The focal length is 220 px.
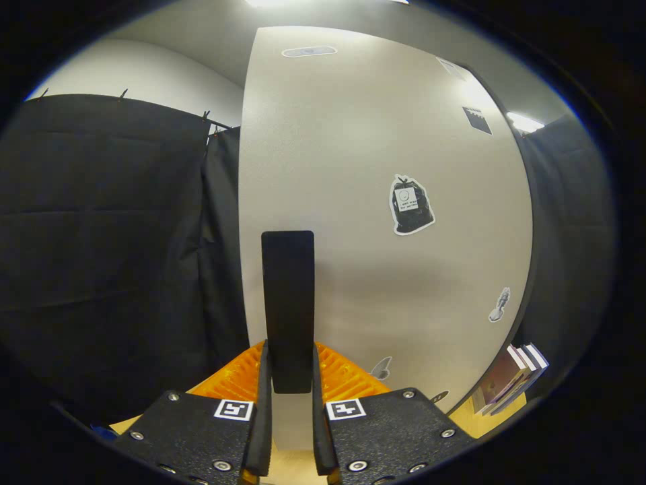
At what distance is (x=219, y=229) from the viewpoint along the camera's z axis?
99.0cm

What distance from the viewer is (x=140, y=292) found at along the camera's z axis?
0.652 meters

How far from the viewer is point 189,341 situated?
2.660 feet

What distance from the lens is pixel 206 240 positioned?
3.203 feet

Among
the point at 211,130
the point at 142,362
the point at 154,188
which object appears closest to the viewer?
the point at 142,362

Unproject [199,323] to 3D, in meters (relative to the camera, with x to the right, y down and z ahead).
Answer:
(-0.592, 0.454, 0.884)

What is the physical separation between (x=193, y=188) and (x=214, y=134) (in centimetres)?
49.9

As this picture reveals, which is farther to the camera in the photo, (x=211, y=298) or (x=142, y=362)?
(x=211, y=298)

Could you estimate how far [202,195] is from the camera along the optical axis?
103.2 cm

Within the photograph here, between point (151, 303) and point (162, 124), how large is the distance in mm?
1034

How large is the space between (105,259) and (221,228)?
58.5 centimetres

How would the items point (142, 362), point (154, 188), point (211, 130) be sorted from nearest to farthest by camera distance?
point (142, 362) → point (154, 188) → point (211, 130)

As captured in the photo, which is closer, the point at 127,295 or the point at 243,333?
the point at 127,295

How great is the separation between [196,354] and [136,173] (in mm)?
1034

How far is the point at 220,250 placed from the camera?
973 millimetres

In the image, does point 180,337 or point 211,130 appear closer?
point 180,337

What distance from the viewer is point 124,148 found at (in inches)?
22.67

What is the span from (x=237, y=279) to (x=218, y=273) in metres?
0.103

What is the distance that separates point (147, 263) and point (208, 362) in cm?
65.3

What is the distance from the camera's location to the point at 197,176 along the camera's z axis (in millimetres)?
1009

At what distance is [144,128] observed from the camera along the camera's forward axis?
655 millimetres

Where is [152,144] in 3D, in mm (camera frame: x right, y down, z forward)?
(-796, -567, 723)

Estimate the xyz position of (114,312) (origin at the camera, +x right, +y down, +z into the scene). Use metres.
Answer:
(-0.784, 0.305, 0.512)
